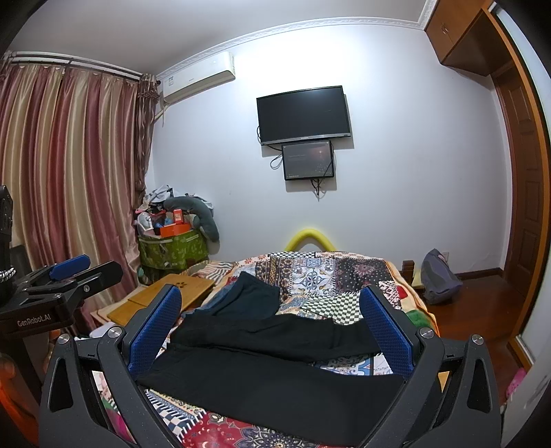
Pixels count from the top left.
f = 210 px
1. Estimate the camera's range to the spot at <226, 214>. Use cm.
The spot at <226, 214> has a depth from the camera of 193.4 cm.
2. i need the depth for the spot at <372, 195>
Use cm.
The camera is separated from the spot at <372, 195> by 152.3 cm.
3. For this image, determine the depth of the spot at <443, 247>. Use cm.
The estimated depth of the spot at <443, 247> from the camera is 140.8 cm.
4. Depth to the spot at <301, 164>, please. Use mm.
The range from the camera to the spot at <301, 164> is 1564 mm.
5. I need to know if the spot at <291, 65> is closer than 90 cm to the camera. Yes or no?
no
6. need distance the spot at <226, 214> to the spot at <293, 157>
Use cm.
The spot at <226, 214> and the spot at <293, 157> sit about 80.4 cm from each other.
